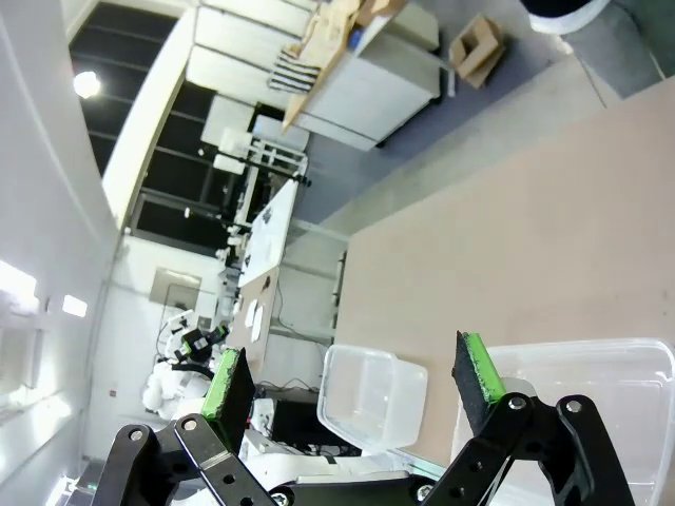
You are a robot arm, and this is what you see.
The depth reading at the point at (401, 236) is 3.3 feet.
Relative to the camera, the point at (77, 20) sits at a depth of 11.6 feet.
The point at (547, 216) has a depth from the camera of 1.9 feet.
